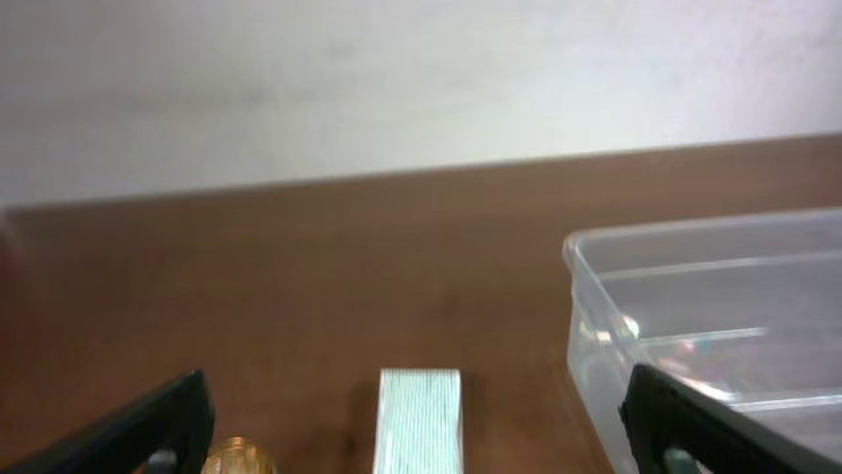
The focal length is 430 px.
Q1. fingertips to the gold-lidded jar, forward component along the gripper's pointing direction only in cm?
A1. 6.8

Q2. Give the lateral move that would center the gripper on the gold-lidded jar. Report lengths in cm.
A2. 8.5 left

